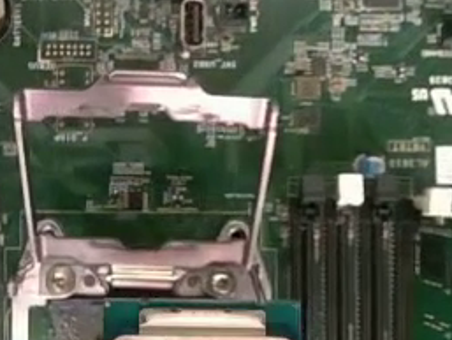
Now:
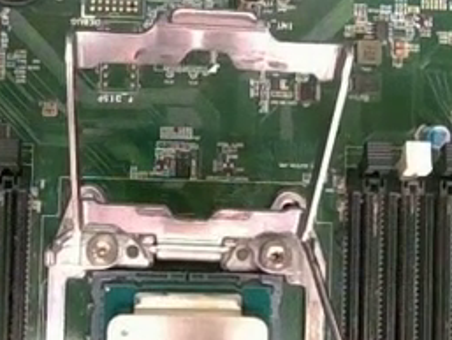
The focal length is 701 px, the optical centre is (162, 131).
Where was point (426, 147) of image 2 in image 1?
[358, 178]
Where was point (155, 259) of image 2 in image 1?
[111, 288]
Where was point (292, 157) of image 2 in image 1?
[238, 188]
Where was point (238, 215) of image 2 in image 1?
[186, 247]
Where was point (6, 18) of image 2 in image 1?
out of view
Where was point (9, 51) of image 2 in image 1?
out of view
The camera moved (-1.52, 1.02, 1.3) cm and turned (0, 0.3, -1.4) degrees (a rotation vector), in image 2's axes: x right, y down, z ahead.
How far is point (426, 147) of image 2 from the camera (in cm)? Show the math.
Same point in image 1: (358, 178)
Lens distortion: small
With the camera's turn undone = (358, 178) rotated by (0, -0.3, 1.4) degrees = (353, 183)
Parallax in x = 353 - 426 = -73 px
Pixels from centre = 353 - 162 = 191 px
Depth = (focal length * move right - pixels from centre * move ahead) / parallax = (701 * (-1.52) - 191 * 1.3) / (-73) = (-1065.52 - 248.3) / (-73) = -1313.82 / (-73) = 18.0 cm
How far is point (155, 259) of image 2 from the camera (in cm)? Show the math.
Same point in image 1: (111, 288)
Lens distortion: small
With the camera's turn undone = (111, 288) rotated by (0, -0.3, 1.4) degrees = (103, 287)
Parallax in x = 103 - 155 = -52 px
Pixels from centre = 103 - 162 = -59 px
Depth = (focal length * move right - pixels from centre * move ahead) / parallax = (701 * (-1.52) - (-59) * 1.3) / (-52) = (-1065.52 - (-76.7)) / (-52) = -988.82 / (-52) = 19.0 cm
